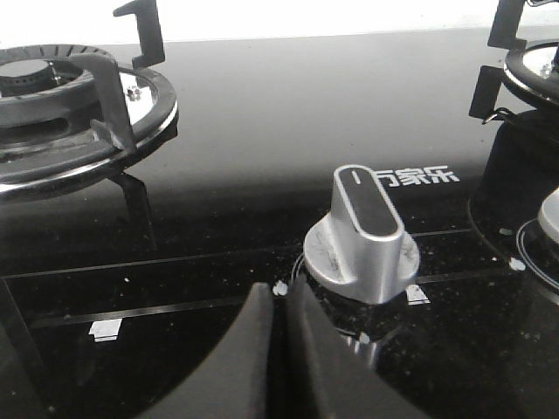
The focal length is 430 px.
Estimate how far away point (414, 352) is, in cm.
14.3
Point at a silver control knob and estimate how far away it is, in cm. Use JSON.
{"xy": [362, 255], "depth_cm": 13.6}
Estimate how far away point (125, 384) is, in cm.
13.4
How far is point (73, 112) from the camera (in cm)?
26.0
